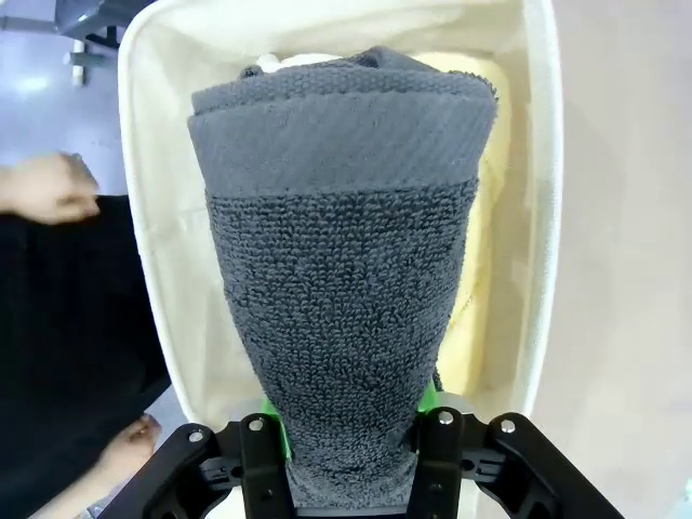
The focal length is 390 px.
Please report the distance between the lens and the point at (327, 103).
A. 41 millimeters
B. 27 millimeters
C. 90 millimeters
D. 61 millimeters
D.
The point at (102, 18) — depth?
A. 1644 millimeters
B. 811 millimeters
B.
is the point at (177, 123) nearer to camera compared to the point at (425, 473)
A. Yes
B. No
B.
which is nearer, the point at (26, 327) or the point at (288, 171)
A. the point at (26, 327)
B. the point at (288, 171)
B.
How much distance lies between the point at (327, 103) and the point at (26, 327), point to point?
A. 440 millimeters
B. 113 millimeters
C. 177 millimeters
D. 279 millimeters
A.
If you measured straight from the point at (102, 18) to the point at (177, 123) with a ruler, what would you get?
A. 615 millimeters
B. 362 millimeters
C. 1047 millimeters
D. 1780 millimeters
C.
